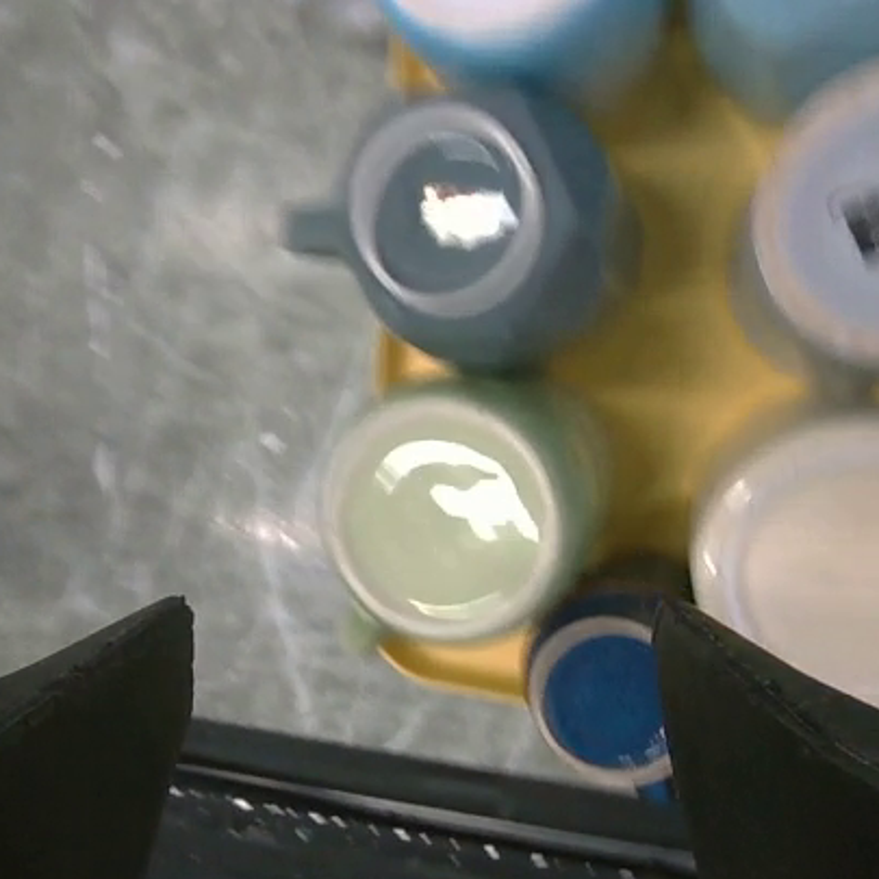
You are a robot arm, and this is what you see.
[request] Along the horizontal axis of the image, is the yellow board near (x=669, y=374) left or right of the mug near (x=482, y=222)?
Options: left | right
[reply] right
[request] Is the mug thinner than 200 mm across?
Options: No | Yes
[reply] Yes
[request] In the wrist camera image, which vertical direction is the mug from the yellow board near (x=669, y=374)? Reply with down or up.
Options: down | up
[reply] up
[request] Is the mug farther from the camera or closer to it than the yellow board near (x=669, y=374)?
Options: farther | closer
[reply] closer
